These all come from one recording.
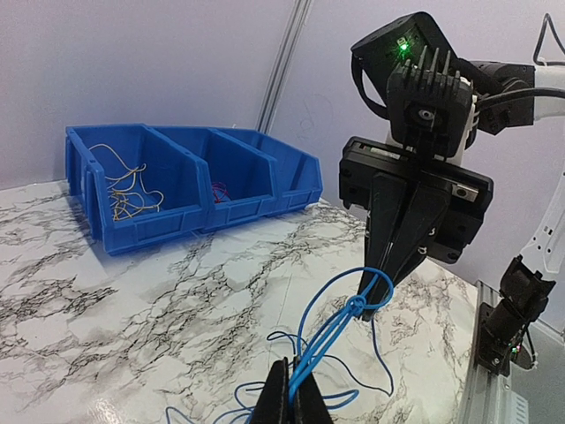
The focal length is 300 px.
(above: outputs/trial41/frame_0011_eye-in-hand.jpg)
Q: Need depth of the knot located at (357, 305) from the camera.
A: 14.0cm
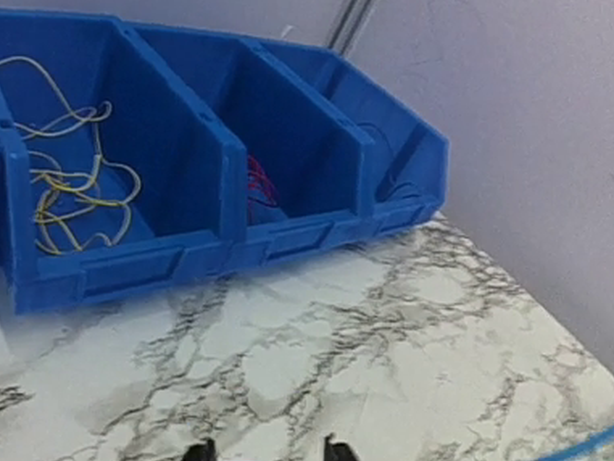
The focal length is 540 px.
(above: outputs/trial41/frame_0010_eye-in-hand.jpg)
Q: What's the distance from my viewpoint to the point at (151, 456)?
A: 28.2cm
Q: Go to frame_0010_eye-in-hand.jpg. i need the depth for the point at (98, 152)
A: 45.6cm
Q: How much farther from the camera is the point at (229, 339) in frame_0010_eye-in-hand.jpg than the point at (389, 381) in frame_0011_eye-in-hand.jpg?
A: 8.9cm
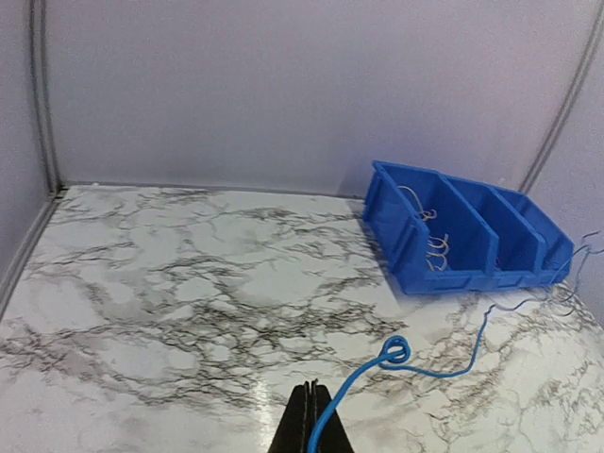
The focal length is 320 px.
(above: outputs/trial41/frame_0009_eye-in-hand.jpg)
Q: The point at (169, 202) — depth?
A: 51.7cm
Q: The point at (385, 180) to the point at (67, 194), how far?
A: 57.1cm
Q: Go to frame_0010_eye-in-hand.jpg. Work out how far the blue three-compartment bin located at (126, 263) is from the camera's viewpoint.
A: 31.5cm
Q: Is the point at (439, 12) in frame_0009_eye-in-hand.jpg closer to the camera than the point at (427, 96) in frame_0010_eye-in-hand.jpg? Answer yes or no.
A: yes
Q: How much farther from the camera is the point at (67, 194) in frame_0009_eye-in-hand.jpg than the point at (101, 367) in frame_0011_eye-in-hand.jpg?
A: 25.9cm
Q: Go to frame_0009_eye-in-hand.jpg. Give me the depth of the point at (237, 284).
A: 41.4cm
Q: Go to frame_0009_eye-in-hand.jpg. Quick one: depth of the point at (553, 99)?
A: 63.3cm
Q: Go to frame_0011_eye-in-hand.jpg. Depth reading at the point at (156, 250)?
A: 37.9cm
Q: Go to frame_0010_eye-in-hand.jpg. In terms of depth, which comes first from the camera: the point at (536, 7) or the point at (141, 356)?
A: the point at (141, 356)
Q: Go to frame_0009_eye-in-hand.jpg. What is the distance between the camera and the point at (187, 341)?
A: 33.0cm
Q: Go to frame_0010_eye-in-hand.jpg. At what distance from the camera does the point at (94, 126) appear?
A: 46.1cm
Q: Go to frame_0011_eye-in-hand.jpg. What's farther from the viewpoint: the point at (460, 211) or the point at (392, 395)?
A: the point at (392, 395)
